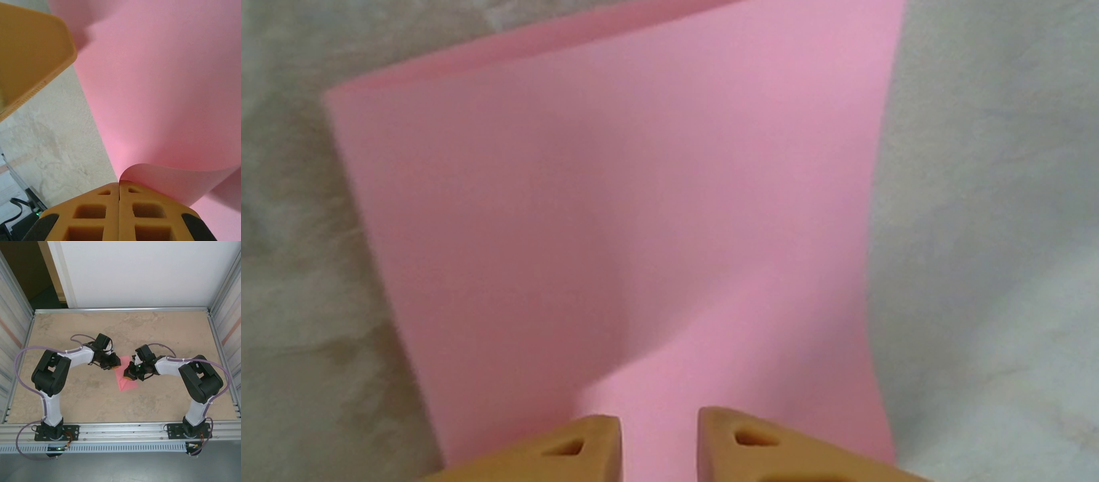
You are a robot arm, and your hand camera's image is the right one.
- Next target the sheet at pixel (x=624, y=198): what gripper-frame move gets the fingertips there?
- Left 0.005 m, then up 0.030 m, then forward 0.020 m.
